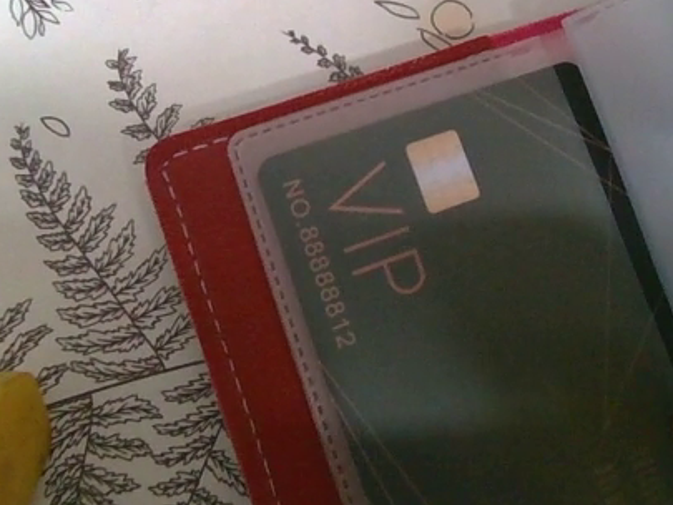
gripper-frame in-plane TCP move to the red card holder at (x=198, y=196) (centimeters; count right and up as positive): [-2.4, 2.5]
